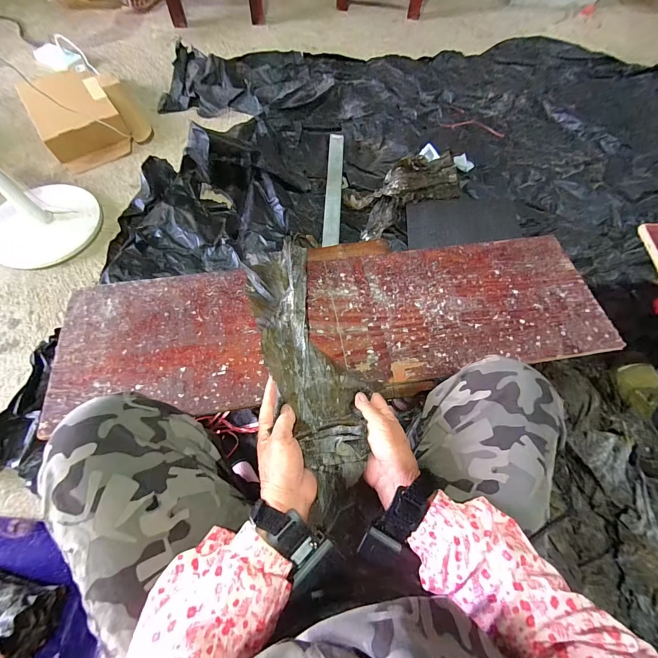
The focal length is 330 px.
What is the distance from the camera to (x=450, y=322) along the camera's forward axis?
552 millimetres

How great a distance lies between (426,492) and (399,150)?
3.842 feet

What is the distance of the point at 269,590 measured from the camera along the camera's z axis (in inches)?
11.62

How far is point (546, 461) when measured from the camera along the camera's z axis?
380mm

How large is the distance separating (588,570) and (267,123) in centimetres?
143.4

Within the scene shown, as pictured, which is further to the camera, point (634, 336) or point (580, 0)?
point (580, 0)

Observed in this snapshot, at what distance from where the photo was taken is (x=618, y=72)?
1.408m

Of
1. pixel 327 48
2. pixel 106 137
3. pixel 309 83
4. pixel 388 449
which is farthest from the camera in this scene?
pixel 327 48

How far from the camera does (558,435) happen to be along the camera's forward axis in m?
0.401

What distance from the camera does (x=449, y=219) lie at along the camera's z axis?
1.020 metres

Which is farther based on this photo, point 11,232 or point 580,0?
point 580,0

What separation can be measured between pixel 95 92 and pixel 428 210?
1.198 metres

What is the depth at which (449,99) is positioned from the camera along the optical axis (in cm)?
133.0

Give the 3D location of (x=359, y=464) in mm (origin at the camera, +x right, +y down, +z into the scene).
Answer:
(36, 163, 392)

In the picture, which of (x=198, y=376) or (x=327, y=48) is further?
(x=327, y=48)

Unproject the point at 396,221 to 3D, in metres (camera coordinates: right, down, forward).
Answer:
(0.216, -0.347, 1.052)

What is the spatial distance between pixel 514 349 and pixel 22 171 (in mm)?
1548

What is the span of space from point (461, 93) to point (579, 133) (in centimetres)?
47.9

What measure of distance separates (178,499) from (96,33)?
2042 mm

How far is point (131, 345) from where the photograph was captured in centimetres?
50.9

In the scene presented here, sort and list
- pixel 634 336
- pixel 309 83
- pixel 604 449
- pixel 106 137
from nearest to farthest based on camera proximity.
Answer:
pixel 604 449 → pixel 634 336 → pixel 106 137 → pixel 309 83

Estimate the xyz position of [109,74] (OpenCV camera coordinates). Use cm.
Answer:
(-87.0, -100.7, 129.4)

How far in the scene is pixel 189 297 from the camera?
1.813 feet
